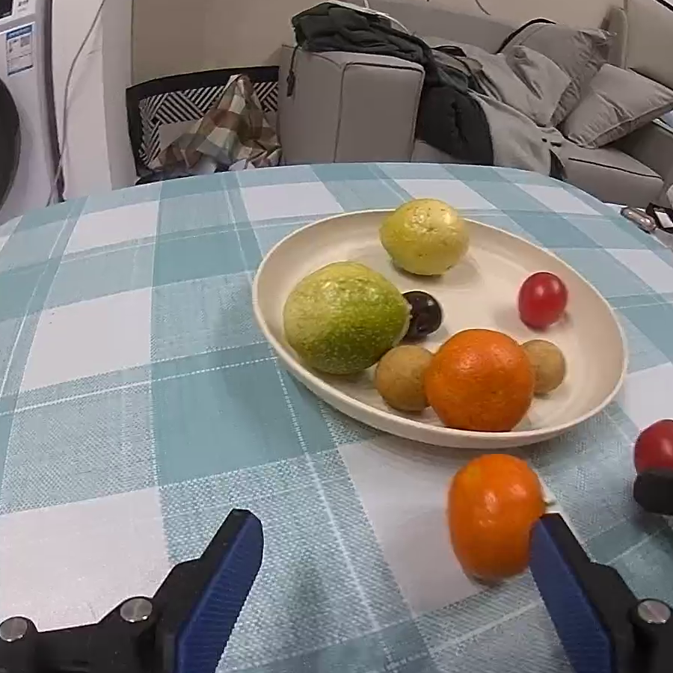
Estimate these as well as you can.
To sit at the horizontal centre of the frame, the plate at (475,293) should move left.
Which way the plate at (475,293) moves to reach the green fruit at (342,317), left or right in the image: left.
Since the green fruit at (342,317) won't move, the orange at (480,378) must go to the left in the image to meet it.
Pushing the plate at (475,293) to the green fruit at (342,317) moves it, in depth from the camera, closer
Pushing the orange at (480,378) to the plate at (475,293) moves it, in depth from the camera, farther
